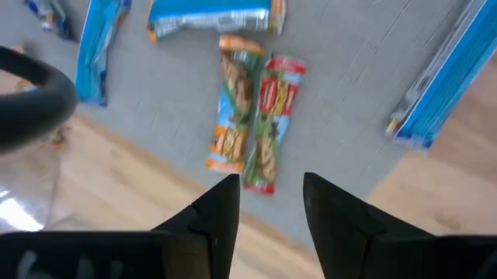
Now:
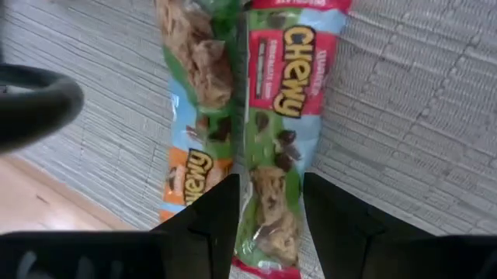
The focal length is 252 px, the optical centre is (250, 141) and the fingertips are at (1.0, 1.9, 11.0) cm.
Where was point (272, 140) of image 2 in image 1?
[268, 125]
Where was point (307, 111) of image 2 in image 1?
[284, 114]
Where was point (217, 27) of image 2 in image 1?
[249, 75]
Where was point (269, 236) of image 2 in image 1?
[262, 169]
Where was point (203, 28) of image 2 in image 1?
[242, 74]
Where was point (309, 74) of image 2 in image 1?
[285, 100]
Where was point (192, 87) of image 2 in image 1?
[235, 99]
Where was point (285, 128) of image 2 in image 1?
[274, 120]
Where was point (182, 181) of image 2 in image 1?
[222, 143]
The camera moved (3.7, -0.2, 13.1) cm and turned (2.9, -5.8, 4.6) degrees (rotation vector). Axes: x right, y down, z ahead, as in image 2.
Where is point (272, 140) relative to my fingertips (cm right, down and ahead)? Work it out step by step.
Same point in image 1: (268, 125)
Lens distortion: small, but the point shifts too little to triangulate reliably
Depth by eye ≈ 10.4 cm
Right of the camera = (x - centre x) * depth / focal length = (272 - 250) * 10.4 / 252 = 0.9 cm
Down from the camera = (y - centre y) * depth / focal length = (140 - 141) * 10.4 / 252 = 0.0 cm
Offset = (right, down, depth) - fingertips = (0.9, 0.0, 10.4) - (1.0, 1.9, 11.0) = (-0.1, -1.9, -0.6) cm
Would closing now pinch that exact spot? no
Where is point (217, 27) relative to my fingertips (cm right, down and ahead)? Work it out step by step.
Same point in image 1: (249, 75)
Lens distortion: small
Without the rotation = (249, 75) rotated by (-2.9, 5.8, -4.6) degrees = (270, 88)
Shift in y = 88 - 27 = 61 px
Pixels from centre = 88 - 141 = -53 px
Depth = (focal length * move down - pixels from centre * move ahead) / shift = (252 * (-0.2) - (-53) * 13.1) / 61 = (-50.4 - (-694.3)) / 61 = 643.9 / 61 = 10.6 cm
Right of the camera = (x - centre x) * depth / focal length = (217 - 250) * 10.6 / 252 = -1.4 cm
Down from the camera = (y - centre y) * depth / focal length = (27 - 141) * 10.6 / 252 = -4.8 cm
Offset = (right, down, depth) - fingertips = (-1.4, -4.8, 10.6) - (1.0, 1.9, 11.0) = (-2.4, -6.7, -0.4) cm
Would closing now pinch that exact spot? no
